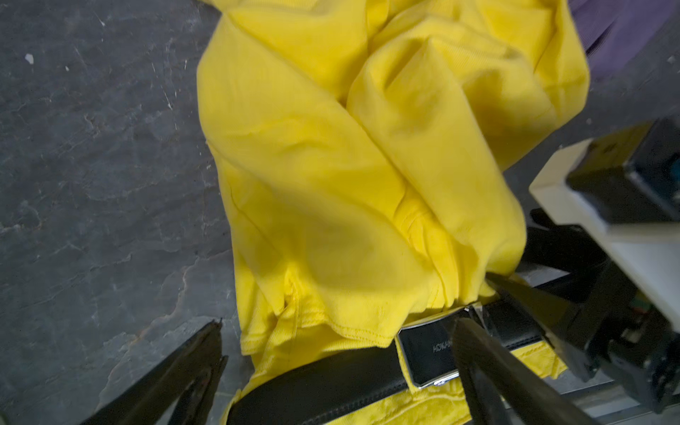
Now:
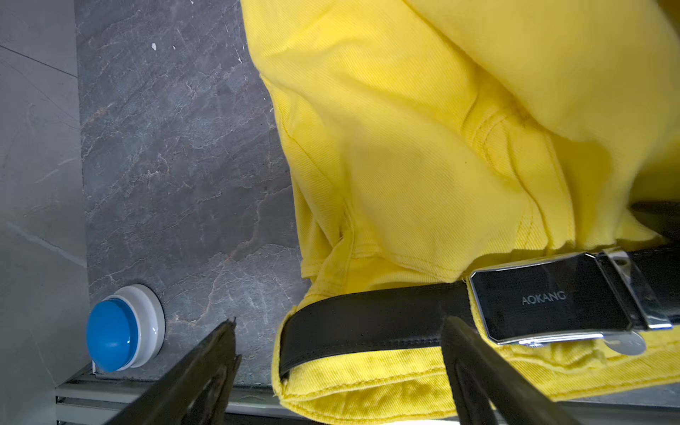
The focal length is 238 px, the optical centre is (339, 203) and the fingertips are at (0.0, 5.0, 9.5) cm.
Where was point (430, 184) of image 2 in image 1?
[374, 267]
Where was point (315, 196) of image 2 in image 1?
[263, 270]
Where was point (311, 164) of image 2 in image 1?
[260, 238]
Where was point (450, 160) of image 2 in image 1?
[391, 251]
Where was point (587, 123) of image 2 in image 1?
[469, 237]
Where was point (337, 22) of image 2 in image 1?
[305, 126]
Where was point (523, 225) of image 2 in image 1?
[433, 293]
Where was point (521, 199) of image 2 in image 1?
[431, 273]
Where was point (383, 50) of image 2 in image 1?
[344, 159]
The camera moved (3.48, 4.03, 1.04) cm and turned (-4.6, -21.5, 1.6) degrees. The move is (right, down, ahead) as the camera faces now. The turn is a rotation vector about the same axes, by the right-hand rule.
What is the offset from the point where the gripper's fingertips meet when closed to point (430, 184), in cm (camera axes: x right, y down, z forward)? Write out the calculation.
In image 1: (374, 267)
Lens distortion: small, but non-square pixels can throw off triangulation
Depth ~ 15.0 cm
Right of the camera = (x - centre x) * depth / focal length = (430 - 339) * 15.0 / 238 = 5.7 cm
Down from the camera = (y - centre y) * depth / focal length = (184 - 203) * 15.0 / 238 = -1.2 cm
Offset = (right, down, depth) - fingertips = (5.7, -1.2, 15.0) - (0.0, 5.0, 9.5) = (5.7, -6.2, 5.5) cm
Between the fingers? no
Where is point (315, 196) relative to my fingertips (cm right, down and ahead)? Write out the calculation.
In image 1: (263, 270)
Lens distortion: small, but non-square pixels can throw off triangulation
Depth ~ 19.4 cm
Right of the camera = (x - centre x) * depth / focal length = (315 - 339) * 19.4 / 238 = -2.0 cm
Down from the camera = (y - centre y) * depth / focal length = (196 - 203) * 19.4 / 238 = -0.6 cm
Offset = (right, down, depth) - fingertips = (-2.0, -0.6, 19.4) - (0.0, 5.0, 9.5) = (-2.0, -5.6, 9.9) cm
Between the fingers? no
